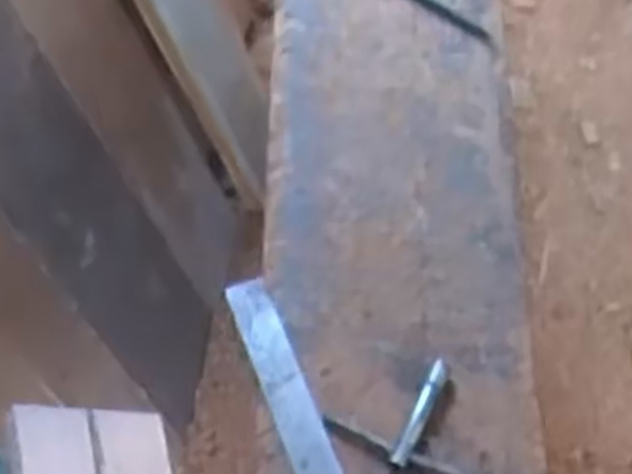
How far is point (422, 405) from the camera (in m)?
0.667
